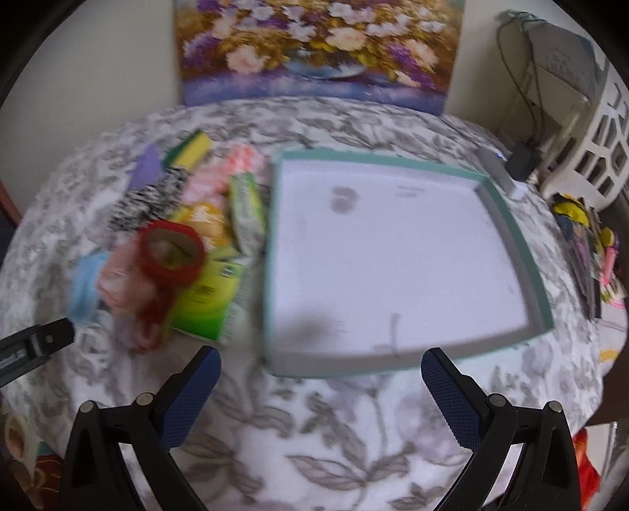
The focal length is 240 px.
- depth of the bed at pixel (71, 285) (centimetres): No bed in this image
- red tape roll pixel: (172, 251)
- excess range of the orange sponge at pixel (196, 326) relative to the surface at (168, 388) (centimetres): Not in frame
- sensor-to-teal-rimmed tray at pixel (511, 219) distance (centimetres): 24
